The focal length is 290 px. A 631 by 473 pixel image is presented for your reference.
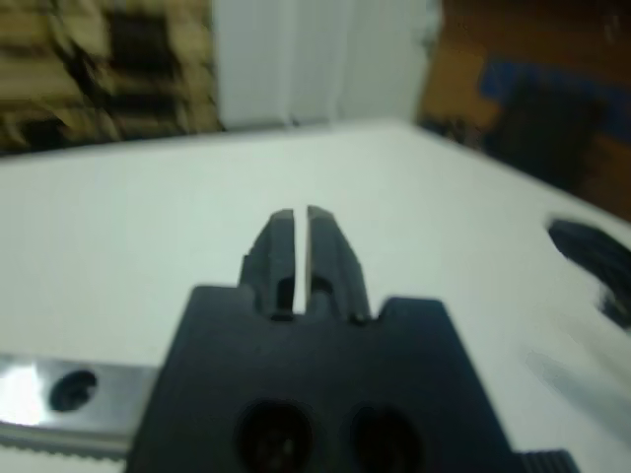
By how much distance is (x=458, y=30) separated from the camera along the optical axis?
1.88 meters

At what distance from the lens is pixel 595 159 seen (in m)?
1.47

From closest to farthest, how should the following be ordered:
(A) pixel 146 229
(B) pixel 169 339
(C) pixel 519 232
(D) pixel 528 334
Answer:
(B) pixel 169 339 → (D) pixel 528 334 → (A) pixel 146 229 → (C) pixel 519 232

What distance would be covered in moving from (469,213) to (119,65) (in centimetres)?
234.9

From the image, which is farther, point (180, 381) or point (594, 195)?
point (594, 195)

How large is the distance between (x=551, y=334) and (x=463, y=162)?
22.02 inches

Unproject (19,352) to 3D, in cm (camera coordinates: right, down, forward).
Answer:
(-22.4, 9.2, 22.8)

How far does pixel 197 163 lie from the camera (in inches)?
21.72

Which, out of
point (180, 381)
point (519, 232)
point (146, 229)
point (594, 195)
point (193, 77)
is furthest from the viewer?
point (193, 77)

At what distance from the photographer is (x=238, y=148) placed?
641 mm

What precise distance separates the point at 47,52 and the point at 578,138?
3.07m

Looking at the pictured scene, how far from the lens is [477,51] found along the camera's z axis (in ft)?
6.01

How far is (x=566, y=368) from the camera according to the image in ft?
0.91

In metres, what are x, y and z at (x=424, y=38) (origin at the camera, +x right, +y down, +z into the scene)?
(1.000, -1.581, 2.292)

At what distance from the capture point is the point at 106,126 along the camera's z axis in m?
2.24

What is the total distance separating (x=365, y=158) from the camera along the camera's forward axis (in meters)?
0.69

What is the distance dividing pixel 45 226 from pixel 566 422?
57.2 cm

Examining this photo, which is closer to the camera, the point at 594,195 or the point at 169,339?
the point at 169,339

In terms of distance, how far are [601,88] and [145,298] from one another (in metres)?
2.20

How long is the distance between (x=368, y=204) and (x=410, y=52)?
2.54m

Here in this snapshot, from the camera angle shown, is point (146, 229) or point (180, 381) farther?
point (146, 229)

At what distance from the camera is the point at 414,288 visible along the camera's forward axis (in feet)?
1.13

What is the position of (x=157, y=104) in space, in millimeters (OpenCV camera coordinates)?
(-1044, -987, 2152)
